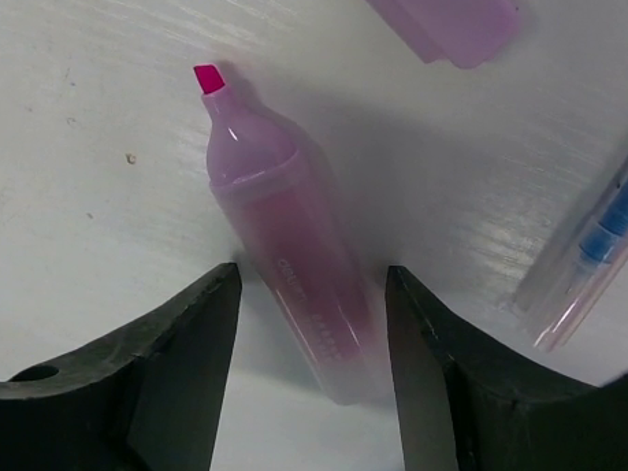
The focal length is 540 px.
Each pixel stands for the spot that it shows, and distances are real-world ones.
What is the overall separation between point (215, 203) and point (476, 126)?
6.9 centimetres

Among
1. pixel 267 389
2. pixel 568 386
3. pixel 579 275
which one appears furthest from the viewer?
pixel 267 389

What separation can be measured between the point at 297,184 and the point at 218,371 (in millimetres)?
48

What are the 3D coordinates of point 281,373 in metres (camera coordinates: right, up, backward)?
(-0.010, -0.043, -0.173)

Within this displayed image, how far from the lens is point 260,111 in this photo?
0.127 metres

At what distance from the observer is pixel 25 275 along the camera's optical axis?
0.161 metres

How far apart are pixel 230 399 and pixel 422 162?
0.104 meters

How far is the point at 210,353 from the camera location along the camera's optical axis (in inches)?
4.70

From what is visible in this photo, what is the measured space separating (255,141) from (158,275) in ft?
0.178

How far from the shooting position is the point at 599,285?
0.142 meters

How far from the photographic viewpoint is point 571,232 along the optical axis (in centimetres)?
13.6

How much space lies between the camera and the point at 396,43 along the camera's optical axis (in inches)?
4.55

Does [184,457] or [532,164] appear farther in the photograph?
[532,164]

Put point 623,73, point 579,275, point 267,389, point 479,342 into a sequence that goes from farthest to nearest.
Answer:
point 267,389
point 579,275
point 623,73
point 479,342

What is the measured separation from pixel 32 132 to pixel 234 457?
13.0 cm

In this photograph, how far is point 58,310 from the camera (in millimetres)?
167

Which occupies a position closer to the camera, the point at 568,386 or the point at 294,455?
the point at 568,386

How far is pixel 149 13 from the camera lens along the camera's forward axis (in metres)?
0.117

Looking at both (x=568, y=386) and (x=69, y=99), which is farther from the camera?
(x=69, y=99)

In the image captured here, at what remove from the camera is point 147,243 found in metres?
0.151

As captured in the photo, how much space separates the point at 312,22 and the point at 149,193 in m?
0.062

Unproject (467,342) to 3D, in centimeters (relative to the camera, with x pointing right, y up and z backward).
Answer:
(2.6, -1.8, -9.1)

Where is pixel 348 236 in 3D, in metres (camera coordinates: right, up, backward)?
(0.009, 0.000, -0.143)
